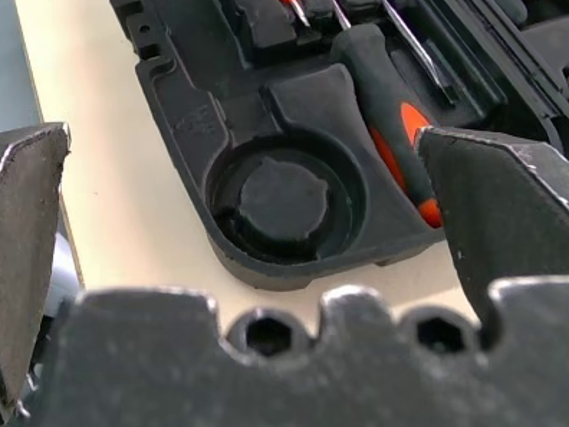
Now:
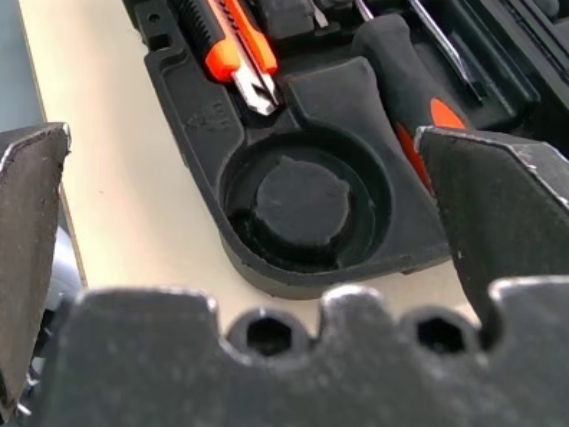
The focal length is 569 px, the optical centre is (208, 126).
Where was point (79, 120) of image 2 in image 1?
[76, 125]
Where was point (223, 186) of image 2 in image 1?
[209, 186]
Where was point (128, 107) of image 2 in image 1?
[121, 113]
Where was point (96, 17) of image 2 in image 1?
[91, 29]
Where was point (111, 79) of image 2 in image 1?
[105, 87]
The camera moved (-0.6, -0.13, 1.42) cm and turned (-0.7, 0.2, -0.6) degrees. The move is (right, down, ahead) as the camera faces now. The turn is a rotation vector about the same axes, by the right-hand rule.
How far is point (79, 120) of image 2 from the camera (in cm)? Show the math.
Match in image 1: (76, 125)
Lens distortion: small
Corrected for the turn = (76, 125) rotated by (0.7, -0.2, 0.6) degrees = (74, 117)
Shift in x = 74 - 79 = -5 px, too small to triangulate
Depth: about 23.9 cm
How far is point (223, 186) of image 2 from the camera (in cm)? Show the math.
Match in image 1: (209, 186)
Lens distortion: small
Corrected for the turn = (209, 186) rotated by (0.7, -0.2, 0.6) degrees = (206, 179)
Shift in x = 206 - 223 = -17 px
Pixels from centre = 206 - 208 = -2 px
Depth = (focal length * move right - pixels from centre * move ahead) / shift = (569 * (-0.6) - (-2) * 1.42) / (-17) = (-341.4 - (-2.84)) / (-17) = -338.56 / (-17) = 19.9 cm
